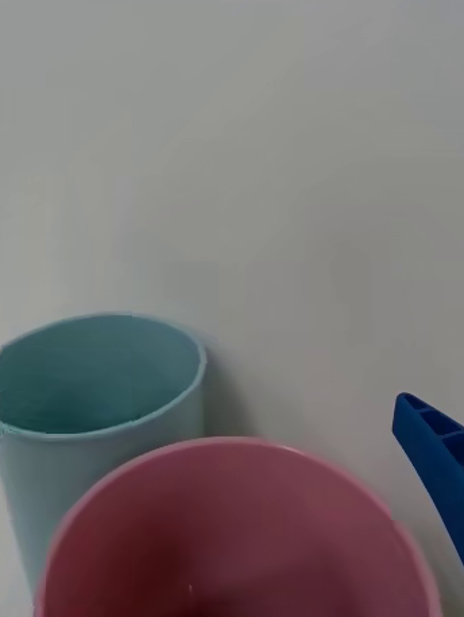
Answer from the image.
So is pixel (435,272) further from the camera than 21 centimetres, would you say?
yes

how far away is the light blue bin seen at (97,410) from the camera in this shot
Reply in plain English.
It's roughly 49.0 centimetres from the lens.

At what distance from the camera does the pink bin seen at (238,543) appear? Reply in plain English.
I'd say 33.4 centimetres.

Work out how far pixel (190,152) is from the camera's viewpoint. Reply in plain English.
Approximately 37.4 centimetres.

